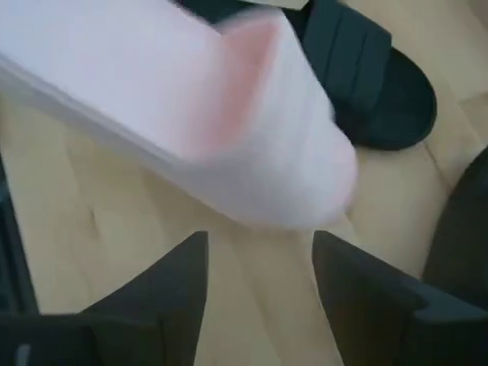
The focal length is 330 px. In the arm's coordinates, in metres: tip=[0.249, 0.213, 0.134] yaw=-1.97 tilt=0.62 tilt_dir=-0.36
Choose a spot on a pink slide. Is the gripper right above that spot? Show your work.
Pink slide: pixel (199, 97)
Going straight down, the gripper lands at: (257, 259)
Error right in the image: about -0.027 m
Error up in the image: about 0.068 m
Image right, in the arm's axes = (cos(yaw), sin(yaw)) = (cos(-1.97), sin(-1.97)) = (-0.389, -0.921)
Image up, in the arm's axes = (-sin(yaw), cos(yaw)) = (0.921, -0.389)
Move = error right * image right + error up * image up = -0.027 * (-0.389, -0.921) + 0.068 * (0.921, -0.389) = (0.073, -0.002) m
New position = tip + move = (0.249, 0.213) + (0.073, -0.002) = (0.322, 0.211) m
Distance to move = sqrt(0.073^2 + (-0.002)^2) = 0.073 m
Lined up (within 0.02 m)? 0.073 >= 0.02, so no
